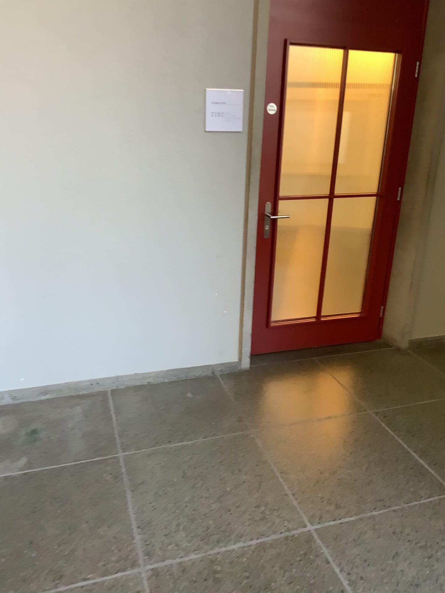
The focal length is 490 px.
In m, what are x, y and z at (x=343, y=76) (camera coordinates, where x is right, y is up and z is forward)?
(0.73, 1.28, 2.95)

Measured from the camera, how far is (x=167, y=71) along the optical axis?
2518 mm

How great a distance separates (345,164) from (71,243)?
178 cm

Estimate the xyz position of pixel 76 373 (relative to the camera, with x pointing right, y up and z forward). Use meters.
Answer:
(-0.86, -0.49, 2.91)

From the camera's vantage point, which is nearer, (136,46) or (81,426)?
(136,46)

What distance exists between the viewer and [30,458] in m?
2.35

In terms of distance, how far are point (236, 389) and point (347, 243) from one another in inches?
50.4

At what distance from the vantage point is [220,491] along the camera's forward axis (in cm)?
219

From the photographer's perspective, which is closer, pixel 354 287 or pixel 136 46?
pixel 136 46

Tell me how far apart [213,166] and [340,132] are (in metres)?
0.89

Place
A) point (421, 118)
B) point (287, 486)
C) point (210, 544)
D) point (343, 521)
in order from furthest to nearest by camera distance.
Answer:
point (421, 118) > point (287, 486) > point (343, 521) > point (210, 544)

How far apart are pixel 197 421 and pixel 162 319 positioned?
0.66 metres

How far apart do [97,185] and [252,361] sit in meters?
1.55

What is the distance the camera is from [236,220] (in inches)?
115

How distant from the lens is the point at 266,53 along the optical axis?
2.66 metres

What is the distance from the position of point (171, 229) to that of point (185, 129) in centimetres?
55

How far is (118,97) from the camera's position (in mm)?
2484

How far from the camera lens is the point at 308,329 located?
3.53 m

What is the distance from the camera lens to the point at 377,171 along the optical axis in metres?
3.29

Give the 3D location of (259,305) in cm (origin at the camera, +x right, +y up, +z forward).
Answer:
(26, -11, 333)

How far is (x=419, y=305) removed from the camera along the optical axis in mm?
3473

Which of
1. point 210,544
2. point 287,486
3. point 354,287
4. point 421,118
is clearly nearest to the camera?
point 210,544

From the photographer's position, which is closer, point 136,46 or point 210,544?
point 210,544
